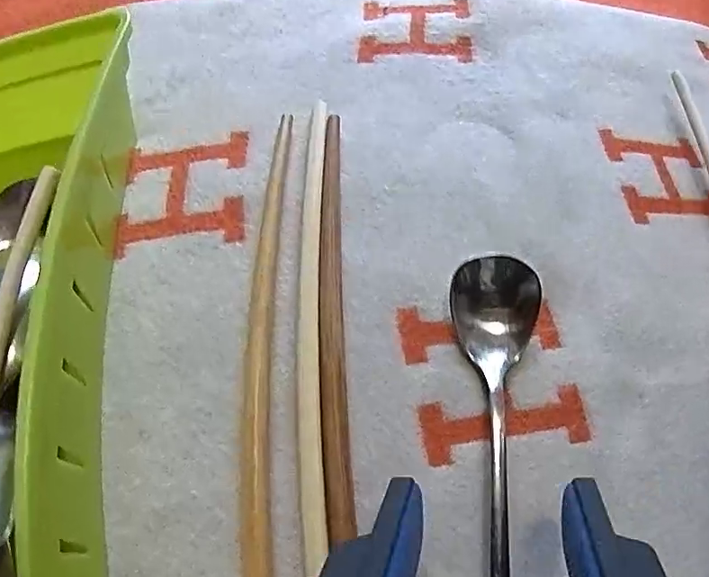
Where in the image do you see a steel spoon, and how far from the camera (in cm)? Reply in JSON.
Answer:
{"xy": [498, 468], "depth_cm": 13.0}

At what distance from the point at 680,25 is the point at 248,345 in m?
0.27

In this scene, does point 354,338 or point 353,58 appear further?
point 353,58

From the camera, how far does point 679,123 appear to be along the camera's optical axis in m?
0.20

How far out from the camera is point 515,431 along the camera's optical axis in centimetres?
13.7

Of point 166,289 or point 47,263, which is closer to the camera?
point 47,263

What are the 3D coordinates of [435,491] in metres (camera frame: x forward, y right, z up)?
(0.130, 0.019, -0.050)

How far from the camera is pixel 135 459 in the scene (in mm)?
133

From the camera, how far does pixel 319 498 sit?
12.5cm

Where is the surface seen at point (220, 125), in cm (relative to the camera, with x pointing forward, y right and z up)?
(18.5, -4.8, 5.7)

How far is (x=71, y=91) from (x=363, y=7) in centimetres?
12.5

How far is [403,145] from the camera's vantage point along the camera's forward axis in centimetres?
18.2

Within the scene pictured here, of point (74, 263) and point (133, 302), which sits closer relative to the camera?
point (74, 263)

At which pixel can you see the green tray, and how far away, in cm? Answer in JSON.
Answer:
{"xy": [99, 198], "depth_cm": 14.5}

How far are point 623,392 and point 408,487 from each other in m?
0.07

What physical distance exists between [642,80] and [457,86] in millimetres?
90

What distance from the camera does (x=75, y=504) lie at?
109mm

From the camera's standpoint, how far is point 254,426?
13.4 centimetres

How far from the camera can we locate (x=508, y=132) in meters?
0.19
